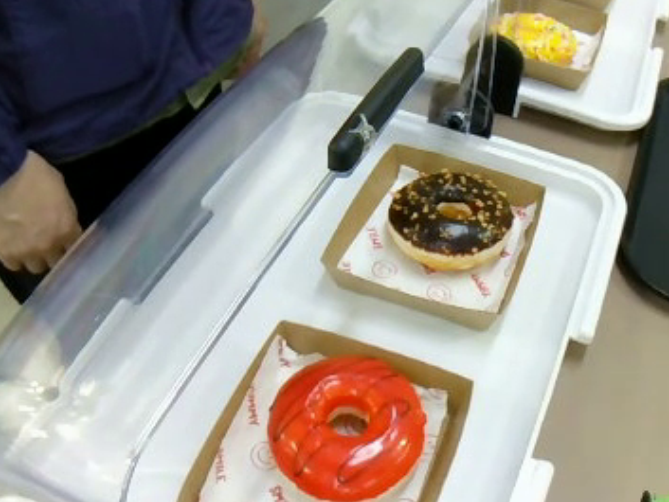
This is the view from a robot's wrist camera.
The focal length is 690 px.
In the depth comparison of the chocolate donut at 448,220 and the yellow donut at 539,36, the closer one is the chocolate donut.
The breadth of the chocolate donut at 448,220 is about 9 cm.
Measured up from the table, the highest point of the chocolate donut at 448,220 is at 4 cm.
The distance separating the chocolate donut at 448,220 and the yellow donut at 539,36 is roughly 30 cm.
